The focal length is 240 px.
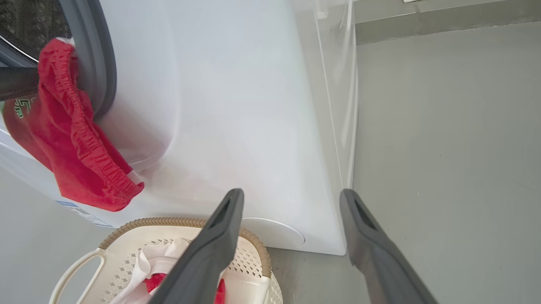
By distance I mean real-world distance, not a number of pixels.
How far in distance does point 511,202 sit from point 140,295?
0.574 m

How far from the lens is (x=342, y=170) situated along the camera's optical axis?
311 millimetres

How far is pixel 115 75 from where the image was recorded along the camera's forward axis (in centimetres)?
22.0

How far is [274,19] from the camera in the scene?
5.27 inches

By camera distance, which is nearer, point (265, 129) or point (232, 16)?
point (232, 16)

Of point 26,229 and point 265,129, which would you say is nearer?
point 265,129

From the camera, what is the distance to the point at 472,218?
350 mm

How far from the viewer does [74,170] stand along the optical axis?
24.4cm

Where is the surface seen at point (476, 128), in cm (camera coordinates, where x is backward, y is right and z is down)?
(-45.7, 41.1, -4.8)

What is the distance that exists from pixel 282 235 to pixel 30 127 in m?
0.312

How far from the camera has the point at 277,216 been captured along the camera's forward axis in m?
0.307

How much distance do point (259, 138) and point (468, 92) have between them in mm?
575

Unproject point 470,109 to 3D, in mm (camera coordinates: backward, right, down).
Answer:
(-491, 428, -91)

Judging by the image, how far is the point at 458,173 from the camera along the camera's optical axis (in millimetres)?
406

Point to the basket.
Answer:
(82, 275)

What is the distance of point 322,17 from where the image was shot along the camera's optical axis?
189 mm

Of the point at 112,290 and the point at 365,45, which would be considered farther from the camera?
the point at 365,45

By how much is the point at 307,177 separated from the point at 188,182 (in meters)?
0.148
